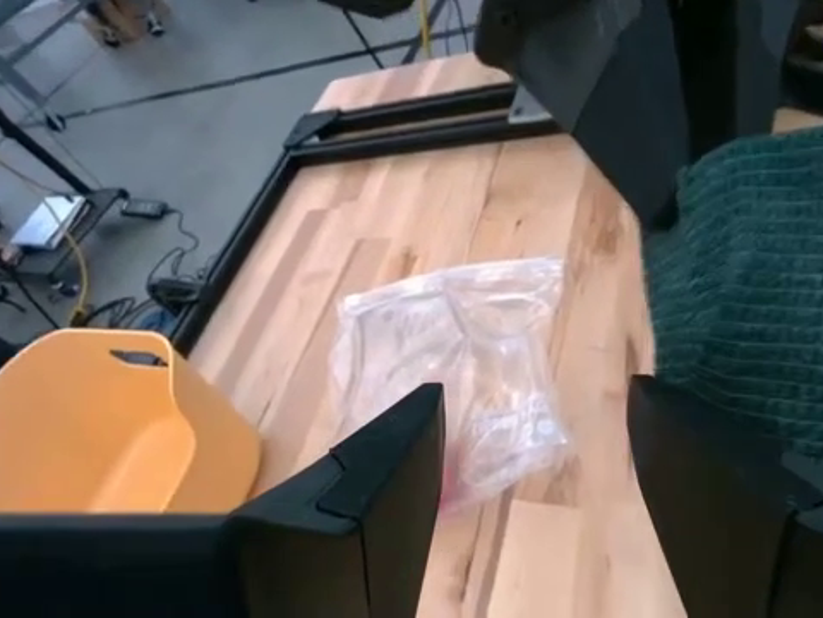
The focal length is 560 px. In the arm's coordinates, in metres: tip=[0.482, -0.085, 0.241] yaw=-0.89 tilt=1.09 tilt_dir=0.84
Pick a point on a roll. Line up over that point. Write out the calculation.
Roll: pixel (811, 292)
Spot straight below the gripper: below the image
Offset right in the image ~ 0.045 m
Offset up in the image ~ -0.004 m
Image right, in the arm's axes = (cos(yaw), sin(yaw)) = (cos(-0.89), sin(-0.89)) = (0.629, -0.777)
Image up, in the arm's axes = (-sin(yaw), cos(yaw)) = (0.777, 0.629)
Move = offset right * image right + offset up * image up = 0.045 * (0.629, -0.777) + (-0.004) * (0.777, 0.629) = (0.025, -0.037) m
Target = tip + move = (0.482, -0.085) + (0.025, -0.037) = (0.507, -0.122) m
Length of the move = sqrt(0.025**2 + (-0.037)**2) = 0.045 m
Already lined up (within 0.02 m)? 0.045 >= 0.02, so no
